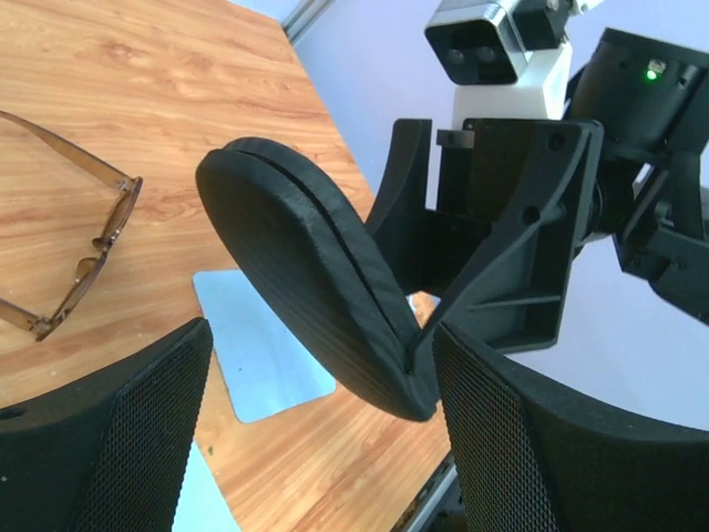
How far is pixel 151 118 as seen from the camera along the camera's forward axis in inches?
18.52

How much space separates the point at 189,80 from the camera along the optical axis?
548 mm

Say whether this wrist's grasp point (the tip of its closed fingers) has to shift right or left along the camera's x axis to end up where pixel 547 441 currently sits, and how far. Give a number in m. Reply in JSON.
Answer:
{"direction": "right", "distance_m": 0.042}

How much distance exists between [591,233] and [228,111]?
44.7cm

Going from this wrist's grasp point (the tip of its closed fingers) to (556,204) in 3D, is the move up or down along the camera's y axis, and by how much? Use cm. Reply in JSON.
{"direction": "up", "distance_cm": 4.6}

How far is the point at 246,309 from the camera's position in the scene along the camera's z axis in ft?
1.47

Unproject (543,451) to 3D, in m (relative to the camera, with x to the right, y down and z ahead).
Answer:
(0.030, 0.030, 0.078)

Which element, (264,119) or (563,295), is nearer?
(563,295)

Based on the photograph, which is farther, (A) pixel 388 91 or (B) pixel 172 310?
(A) pixel 388 91

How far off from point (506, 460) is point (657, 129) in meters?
0.24

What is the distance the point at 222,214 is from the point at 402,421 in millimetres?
443

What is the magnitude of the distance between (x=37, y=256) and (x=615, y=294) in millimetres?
670

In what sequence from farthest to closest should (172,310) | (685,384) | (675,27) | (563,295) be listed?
(685,384) → (675,27) → (172,310) → (563,295)

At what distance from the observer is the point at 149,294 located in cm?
37.6

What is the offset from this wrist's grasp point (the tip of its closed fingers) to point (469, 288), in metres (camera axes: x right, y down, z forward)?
(0.058, -0.011, 0.051)

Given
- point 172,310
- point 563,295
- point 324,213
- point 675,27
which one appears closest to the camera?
point 324,213

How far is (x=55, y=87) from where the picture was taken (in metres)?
0.40

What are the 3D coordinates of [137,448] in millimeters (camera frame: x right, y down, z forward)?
(-43, 36, 91)

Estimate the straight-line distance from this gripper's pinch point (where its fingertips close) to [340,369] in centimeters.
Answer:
6.5

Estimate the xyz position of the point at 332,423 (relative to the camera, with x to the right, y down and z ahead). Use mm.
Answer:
(-22, 154, 465)

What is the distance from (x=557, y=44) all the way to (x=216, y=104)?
1.422ft

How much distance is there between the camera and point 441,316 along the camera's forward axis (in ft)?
0.64

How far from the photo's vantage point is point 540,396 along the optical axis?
0.09 metres

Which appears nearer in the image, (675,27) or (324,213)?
(324,213)

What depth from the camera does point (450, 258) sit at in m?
0.27

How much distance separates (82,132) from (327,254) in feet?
1.17

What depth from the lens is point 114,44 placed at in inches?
18.84
